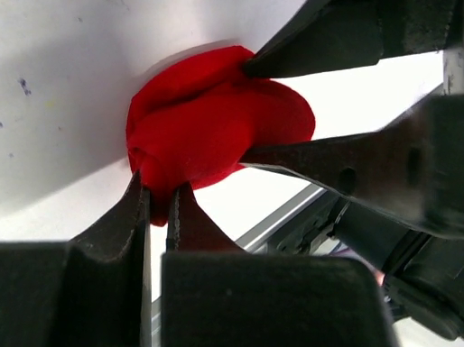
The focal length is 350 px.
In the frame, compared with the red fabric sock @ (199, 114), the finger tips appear lower.
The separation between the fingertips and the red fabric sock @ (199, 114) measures 32 millimetres.
